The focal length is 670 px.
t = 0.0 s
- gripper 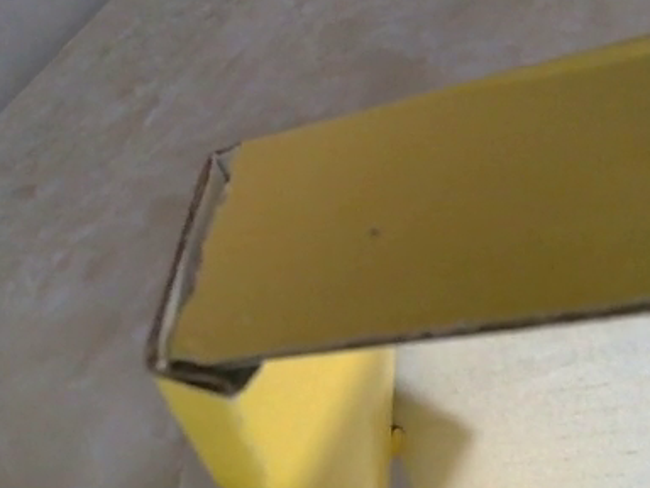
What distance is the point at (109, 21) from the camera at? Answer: 46.7 centimeters
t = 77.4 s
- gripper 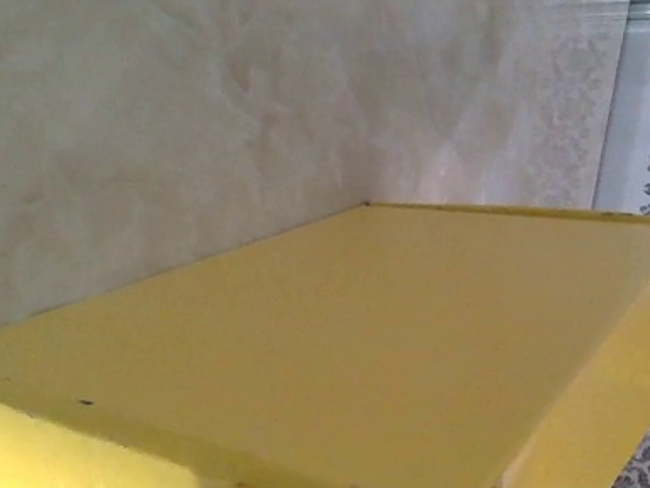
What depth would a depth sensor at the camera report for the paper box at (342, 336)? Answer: 14.3 centimeters
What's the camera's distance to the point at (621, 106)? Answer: 75.6 centimeters
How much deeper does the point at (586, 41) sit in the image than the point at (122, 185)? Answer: 38.1 centimeters
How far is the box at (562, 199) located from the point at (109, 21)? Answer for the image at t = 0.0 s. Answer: 47.7 centimeters
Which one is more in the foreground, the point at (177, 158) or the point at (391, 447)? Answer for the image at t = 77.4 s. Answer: The point at (391, 447)
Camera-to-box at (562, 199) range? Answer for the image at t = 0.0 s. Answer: 4.3 centimeters
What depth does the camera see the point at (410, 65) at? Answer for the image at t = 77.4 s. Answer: 32.4 centimeters
